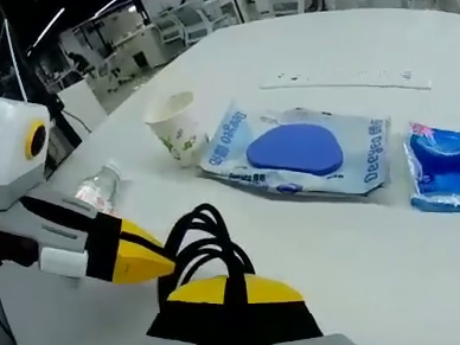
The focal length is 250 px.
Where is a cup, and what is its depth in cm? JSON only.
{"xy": [171, 120], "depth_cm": 27.5}
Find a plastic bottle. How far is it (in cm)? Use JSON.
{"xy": [96, 191], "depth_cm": 29.1}
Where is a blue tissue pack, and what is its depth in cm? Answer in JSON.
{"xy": [296, 152], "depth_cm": 26.2}
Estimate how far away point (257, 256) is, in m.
0.20
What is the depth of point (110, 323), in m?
0.19
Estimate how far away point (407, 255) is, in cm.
15.1
